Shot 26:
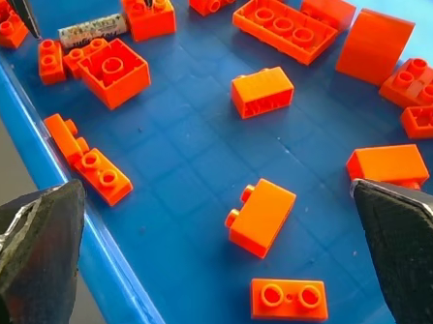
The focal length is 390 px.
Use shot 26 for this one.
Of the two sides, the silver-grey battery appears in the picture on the left.
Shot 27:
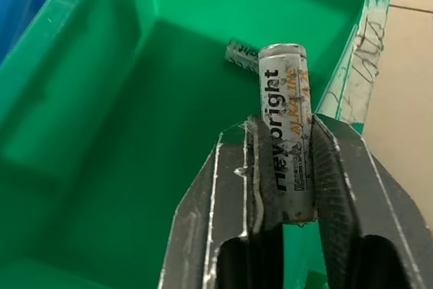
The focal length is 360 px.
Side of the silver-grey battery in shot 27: right.
